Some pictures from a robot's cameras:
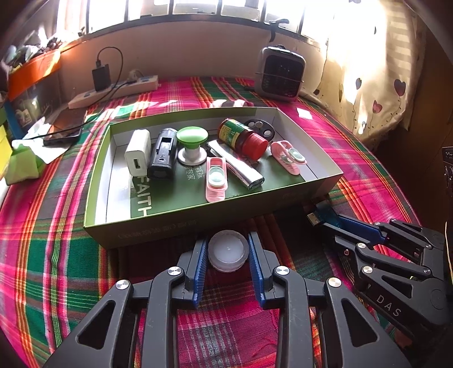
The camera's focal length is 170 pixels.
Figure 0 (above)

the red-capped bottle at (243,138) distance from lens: 18.6 cm.
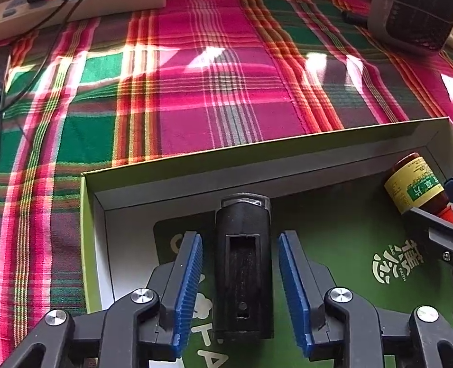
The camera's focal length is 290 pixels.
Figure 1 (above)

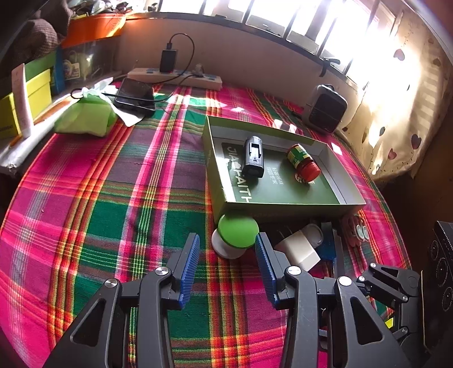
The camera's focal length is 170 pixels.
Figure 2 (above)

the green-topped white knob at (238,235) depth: 13.0 cm.
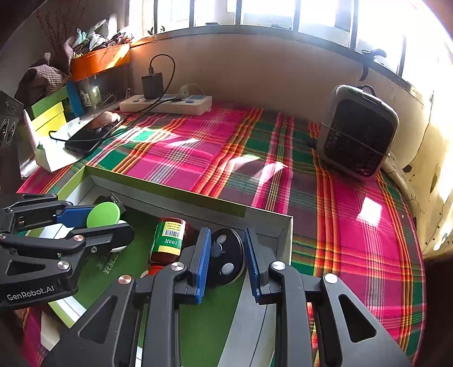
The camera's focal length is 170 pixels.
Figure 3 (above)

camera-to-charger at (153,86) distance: 34.8 cm.
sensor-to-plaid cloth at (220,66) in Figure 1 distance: 22.2 cm.
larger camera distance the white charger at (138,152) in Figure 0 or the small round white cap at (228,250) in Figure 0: The white charger.
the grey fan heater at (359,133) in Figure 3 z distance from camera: 18.0 cm.
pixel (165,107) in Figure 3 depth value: 35.1 cm.
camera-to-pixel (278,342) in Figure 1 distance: 12.1 cm.
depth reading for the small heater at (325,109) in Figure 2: 38.4 cm.
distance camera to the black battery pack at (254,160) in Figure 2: 20.9 cm.
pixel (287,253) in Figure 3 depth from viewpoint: 11.1 cm.
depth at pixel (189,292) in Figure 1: 9.0 cm.
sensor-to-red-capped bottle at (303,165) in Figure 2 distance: 24.5 cm.
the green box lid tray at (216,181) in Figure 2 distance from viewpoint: 16.1 cm.
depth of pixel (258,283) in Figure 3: 7.1 cm.
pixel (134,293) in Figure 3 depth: 6.1 cm.
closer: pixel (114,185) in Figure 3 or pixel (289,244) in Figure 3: Pixel (289,244) in Figure 3.
